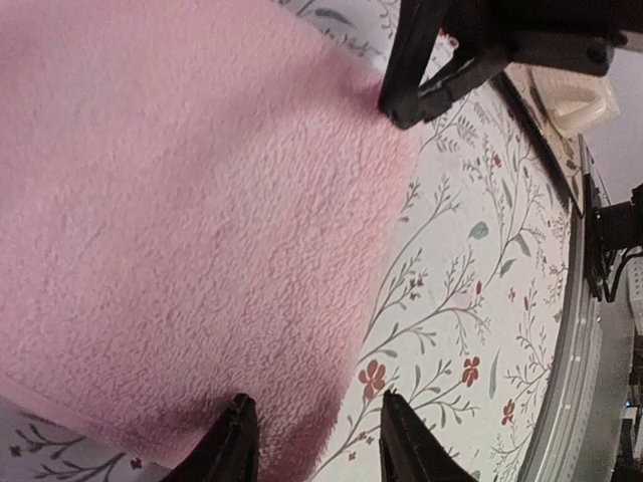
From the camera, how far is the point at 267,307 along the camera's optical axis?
99 mm

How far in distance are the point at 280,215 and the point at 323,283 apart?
0.026m

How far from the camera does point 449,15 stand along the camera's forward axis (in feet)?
0.361

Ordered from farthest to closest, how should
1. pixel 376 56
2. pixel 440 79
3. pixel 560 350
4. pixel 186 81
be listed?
pixel 560 350, pixel 376 56, pixel 440 79, pixel 186 81

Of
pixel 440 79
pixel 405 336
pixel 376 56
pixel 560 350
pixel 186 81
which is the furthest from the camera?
pixel 560 350

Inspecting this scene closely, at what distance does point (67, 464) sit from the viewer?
6.7 centimetres

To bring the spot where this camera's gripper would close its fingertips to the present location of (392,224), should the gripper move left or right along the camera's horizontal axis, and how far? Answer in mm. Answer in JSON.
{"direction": "right", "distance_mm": 28}

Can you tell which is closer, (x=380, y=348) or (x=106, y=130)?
(x=106, y=130)

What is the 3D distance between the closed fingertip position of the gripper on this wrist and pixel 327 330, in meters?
0.026

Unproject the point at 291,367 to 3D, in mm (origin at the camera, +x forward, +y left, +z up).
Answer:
(100, 8, -40)

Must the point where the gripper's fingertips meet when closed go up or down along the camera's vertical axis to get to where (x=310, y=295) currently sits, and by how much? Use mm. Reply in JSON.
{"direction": "up", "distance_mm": 33}

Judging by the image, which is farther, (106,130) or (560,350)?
(560,350)

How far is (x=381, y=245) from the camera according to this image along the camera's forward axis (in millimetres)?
125

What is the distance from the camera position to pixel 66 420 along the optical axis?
6.5cm

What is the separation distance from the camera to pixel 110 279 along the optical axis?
0.076 m

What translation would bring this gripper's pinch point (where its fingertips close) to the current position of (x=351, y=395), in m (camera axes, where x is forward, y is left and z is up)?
(0.031, -0.013, -0.011)

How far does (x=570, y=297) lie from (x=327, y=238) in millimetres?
306

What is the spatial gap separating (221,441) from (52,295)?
0.055 meters

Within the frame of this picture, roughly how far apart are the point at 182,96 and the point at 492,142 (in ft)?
0.737

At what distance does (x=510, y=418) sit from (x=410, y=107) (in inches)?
8.24

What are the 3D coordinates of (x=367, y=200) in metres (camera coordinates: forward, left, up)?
(0.123, -0.018, 0.013)

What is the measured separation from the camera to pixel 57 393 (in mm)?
64

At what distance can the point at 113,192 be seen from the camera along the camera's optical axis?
80 mm

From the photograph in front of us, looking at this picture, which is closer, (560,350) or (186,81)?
(186,81)

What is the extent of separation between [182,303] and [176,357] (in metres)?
0.015

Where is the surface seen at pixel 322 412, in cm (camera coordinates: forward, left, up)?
(10.4, -0.1, -5.9)

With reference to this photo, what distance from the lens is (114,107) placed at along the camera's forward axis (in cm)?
8.3
